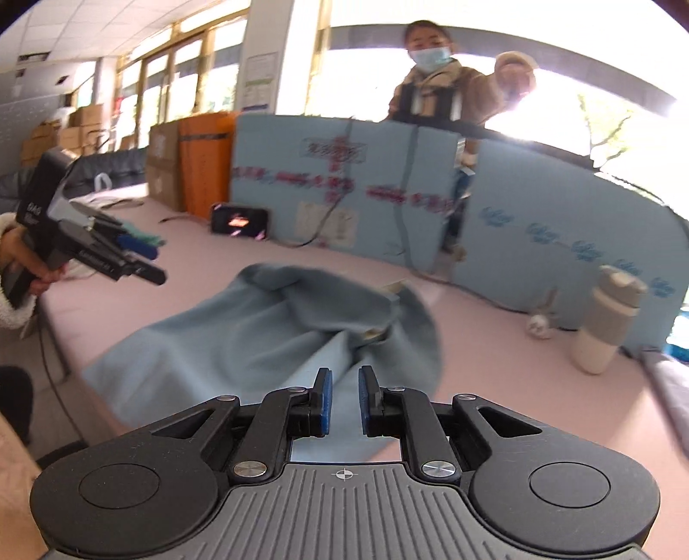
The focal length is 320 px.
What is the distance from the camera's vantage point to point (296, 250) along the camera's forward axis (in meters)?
0.65

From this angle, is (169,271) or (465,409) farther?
(169,271)

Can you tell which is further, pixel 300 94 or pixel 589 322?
pixel 300 94

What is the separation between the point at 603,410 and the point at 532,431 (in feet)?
1.26

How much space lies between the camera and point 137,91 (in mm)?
3218

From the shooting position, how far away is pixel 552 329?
0.44m

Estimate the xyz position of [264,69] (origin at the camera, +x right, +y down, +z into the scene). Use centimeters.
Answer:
(-59.5, -166.9, 187.4)

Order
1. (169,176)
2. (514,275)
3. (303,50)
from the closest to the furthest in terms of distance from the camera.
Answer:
1. (514,275)
2. (169,176)
3. (303,50)

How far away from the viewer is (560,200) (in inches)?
16.92

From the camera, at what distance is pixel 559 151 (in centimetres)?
42.4

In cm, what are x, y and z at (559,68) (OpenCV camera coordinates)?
(228.9, -245.1, 220.5)

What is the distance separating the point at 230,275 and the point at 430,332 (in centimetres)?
32.9

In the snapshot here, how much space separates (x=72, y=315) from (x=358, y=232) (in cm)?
53.0

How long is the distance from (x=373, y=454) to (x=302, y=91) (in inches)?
101.02

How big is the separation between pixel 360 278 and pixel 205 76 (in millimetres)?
3521

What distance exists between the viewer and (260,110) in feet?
6.63

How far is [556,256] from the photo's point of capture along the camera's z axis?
462mm

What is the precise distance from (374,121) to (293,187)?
0.709ft

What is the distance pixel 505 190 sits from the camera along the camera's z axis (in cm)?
47.8

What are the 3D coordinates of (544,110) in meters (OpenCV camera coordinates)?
(2.138, -2.005, 2.531)

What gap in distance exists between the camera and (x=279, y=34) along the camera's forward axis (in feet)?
5.63

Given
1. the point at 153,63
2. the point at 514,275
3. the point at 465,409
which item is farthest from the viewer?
the point at 153,63

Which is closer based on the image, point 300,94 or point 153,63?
point 300,94
